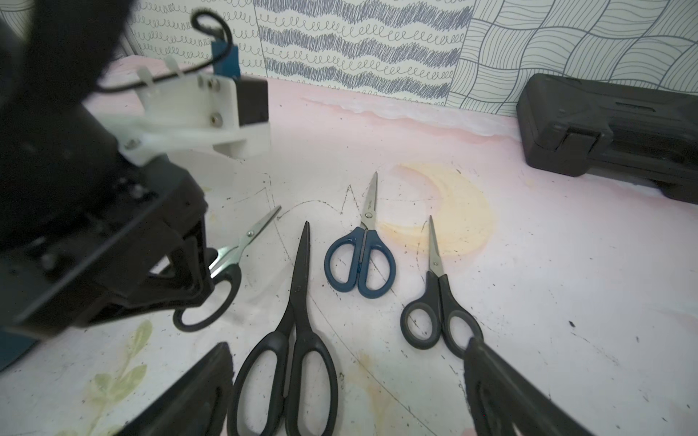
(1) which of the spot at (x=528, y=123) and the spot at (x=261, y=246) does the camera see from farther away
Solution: spot at (x=528, y=123)
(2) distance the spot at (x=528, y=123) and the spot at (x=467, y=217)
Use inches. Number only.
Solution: 8.3
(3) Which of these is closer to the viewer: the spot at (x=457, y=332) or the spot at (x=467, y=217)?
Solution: spot at (x=457, y=332)
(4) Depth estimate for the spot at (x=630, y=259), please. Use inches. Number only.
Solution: 9.9
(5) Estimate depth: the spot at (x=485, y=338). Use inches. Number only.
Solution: 7.8
